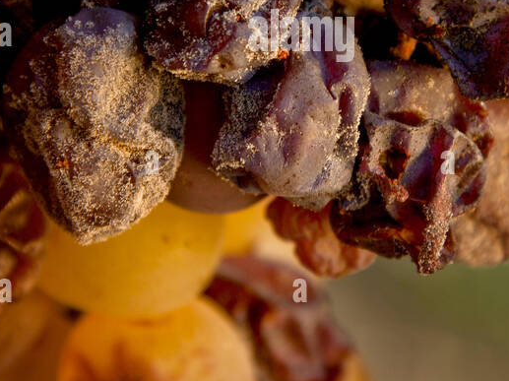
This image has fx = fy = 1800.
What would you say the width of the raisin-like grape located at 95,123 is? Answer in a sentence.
From the image, the width of the raisin-like grape located at 95,123 is estimated at 1.2 cm.
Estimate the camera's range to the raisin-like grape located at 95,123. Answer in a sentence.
As far as I can tell, the raisin-like grape located at 95,123 is 9.8 cm from the camera.
